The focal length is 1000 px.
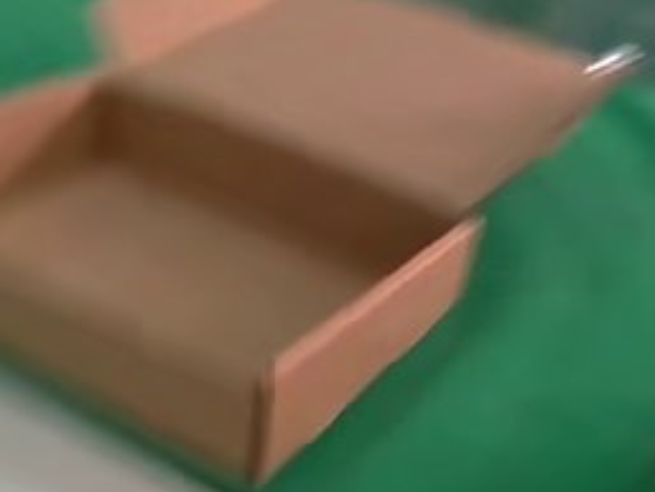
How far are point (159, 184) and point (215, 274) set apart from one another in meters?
0.091

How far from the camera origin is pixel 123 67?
0.588 metres

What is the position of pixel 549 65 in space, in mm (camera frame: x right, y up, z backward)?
(135, 110, -599)

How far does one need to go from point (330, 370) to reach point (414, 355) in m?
0.088

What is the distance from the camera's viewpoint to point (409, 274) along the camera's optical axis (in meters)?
0.446

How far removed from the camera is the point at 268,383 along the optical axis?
1.218 ft

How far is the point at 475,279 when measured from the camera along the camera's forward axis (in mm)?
552

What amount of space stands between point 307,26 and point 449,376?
10.51 inches

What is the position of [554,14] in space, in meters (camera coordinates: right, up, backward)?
(0.733, 0.748, -3.182)

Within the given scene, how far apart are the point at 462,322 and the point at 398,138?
0.349 feet

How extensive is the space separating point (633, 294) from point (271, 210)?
0.210m

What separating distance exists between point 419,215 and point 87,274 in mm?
165

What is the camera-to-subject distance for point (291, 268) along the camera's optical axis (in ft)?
1.747

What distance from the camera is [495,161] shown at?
1.736 feet

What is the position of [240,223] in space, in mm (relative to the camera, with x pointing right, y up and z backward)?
(-46, 12, -563)

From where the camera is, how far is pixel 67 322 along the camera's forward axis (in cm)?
40.5

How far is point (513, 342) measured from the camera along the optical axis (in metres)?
0.506

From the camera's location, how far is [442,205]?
503mm
